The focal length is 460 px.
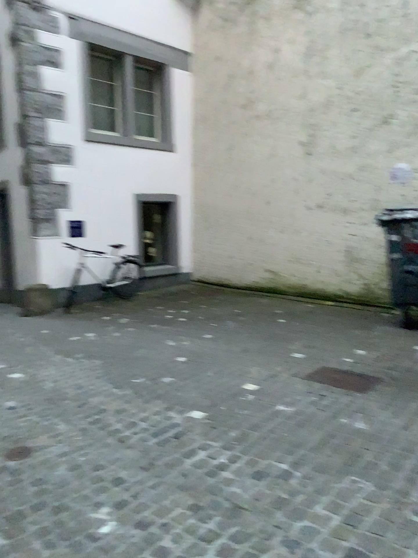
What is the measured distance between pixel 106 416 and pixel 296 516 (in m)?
1.60

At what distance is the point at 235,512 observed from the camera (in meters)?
2.17

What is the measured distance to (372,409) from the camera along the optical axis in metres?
3.11

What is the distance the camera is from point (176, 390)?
3678 mm

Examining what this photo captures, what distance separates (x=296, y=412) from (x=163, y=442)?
0.94 meters

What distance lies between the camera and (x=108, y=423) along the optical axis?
3.15 m

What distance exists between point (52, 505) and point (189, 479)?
2.26 ft

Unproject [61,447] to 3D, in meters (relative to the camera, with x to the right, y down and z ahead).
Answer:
(-0.91, 1.07, 2.83)

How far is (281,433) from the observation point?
2.87 metres

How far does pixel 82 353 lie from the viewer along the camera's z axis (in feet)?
15.9

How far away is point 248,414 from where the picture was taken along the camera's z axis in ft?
10.4

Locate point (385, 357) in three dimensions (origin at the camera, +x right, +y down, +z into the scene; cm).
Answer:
(159, 76, 414)

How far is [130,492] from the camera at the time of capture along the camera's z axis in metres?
2.33

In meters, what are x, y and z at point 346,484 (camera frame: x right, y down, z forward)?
(0.70, 1.07, 2.34)

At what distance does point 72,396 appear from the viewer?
366 centimetres

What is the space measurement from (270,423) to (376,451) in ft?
2.25
